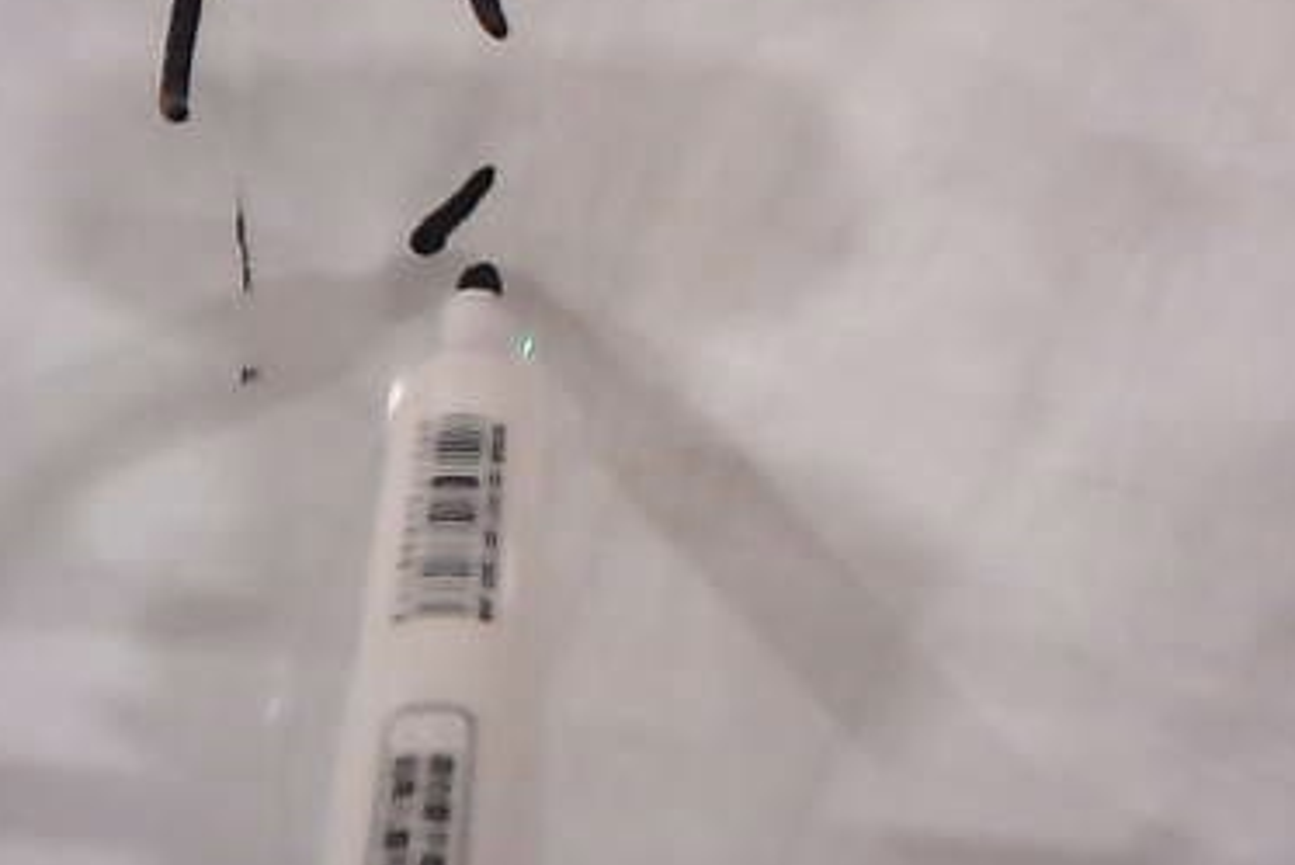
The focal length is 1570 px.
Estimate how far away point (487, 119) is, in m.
0.157
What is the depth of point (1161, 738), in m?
0.194
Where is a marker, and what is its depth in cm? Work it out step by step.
Location: (428, 699)
Edge pixels: (339, 759), (537, 763)
Size in the image = sqrt((537 - 339)**2 + (763 - 759)**2) = 198 px
Actual size ~ 1.3 cm
Distance from the camera = focal length * actual size / size in the image = 1570 * 1.3 / 198 = 10.3 cm
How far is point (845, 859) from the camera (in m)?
0.214
